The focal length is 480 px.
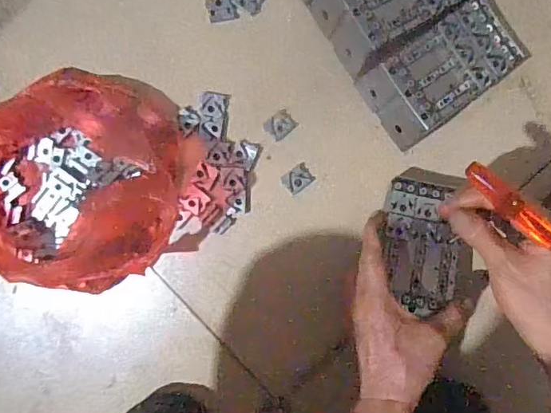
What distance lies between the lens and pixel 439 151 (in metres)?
0.475

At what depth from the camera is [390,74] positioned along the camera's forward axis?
1.369 feet

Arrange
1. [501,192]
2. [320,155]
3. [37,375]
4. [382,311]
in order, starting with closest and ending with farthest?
[501,192]
[382,311]
[320,155]
[37,375]

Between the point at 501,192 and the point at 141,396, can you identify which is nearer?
the point at 501,192

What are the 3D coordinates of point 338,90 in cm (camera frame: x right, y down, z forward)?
(6.6, -12.0, 48.1)

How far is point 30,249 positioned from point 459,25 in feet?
1.567

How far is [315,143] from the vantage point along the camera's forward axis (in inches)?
19.36

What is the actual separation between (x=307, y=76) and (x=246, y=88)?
64 mm

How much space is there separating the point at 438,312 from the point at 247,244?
8.13 inches

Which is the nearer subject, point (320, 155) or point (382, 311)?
point (382, 311)

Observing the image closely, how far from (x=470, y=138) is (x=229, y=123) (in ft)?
0.824

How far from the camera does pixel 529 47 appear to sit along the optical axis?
0.457 m

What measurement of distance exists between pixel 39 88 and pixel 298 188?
263mm

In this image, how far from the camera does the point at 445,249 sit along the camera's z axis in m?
0.444

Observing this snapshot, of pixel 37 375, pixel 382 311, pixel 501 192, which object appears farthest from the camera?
pixel 37 375

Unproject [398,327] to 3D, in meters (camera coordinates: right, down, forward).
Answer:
(0.105, 0.102, 0.393)

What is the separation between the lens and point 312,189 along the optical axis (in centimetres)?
49.7

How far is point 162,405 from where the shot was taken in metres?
0.515

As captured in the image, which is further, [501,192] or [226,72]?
[226,72]

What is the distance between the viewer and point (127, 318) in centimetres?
53.0

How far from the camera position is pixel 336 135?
48.9 cm

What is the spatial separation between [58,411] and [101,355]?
0.241 ft

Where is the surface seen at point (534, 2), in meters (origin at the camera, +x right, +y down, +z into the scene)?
(0.269, -0.213, 0.450)
